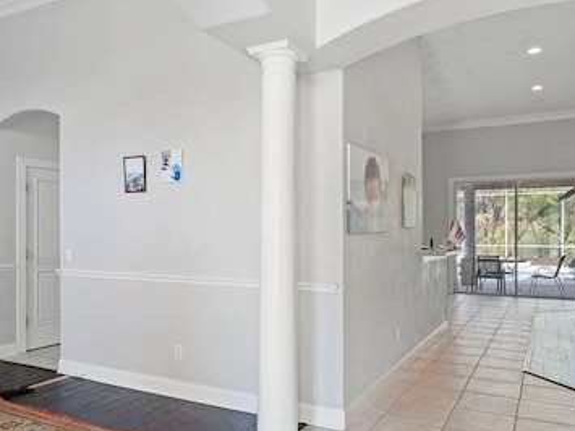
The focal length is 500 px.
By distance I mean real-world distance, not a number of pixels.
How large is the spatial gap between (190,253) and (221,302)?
462 mm

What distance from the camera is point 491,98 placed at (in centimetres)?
838

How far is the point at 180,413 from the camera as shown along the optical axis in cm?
353

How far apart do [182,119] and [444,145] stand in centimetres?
755

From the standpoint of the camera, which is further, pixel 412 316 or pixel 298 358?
pixel 412 316

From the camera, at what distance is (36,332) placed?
551 cm

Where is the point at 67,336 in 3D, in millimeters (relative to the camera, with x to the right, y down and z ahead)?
(-1987, 1096, 4516)

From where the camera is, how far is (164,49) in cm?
408

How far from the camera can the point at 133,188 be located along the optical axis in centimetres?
417

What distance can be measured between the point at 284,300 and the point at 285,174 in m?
0.73

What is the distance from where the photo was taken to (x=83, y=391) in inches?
160

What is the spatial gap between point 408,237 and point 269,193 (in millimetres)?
2351

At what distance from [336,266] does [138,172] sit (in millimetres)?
1894

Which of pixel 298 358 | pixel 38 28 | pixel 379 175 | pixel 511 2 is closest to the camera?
pixel 511 2

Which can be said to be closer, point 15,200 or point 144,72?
point 144,72

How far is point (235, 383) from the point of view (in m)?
3.65

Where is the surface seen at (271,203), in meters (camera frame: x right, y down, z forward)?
(-0.09, -0.07, 2.90)

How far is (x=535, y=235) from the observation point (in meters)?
9.68

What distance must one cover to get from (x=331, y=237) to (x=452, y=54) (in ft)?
13.7

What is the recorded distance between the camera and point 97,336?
14.3ft

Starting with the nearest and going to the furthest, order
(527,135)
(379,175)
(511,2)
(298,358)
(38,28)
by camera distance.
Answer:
1. (511,2)
2. (298,358)
3. (379,175)
4. (38,28)
5. (527,135)

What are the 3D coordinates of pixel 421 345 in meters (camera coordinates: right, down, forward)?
(1.46, 1.41, 5.31)

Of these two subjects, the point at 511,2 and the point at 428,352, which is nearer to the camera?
the point at 511,2
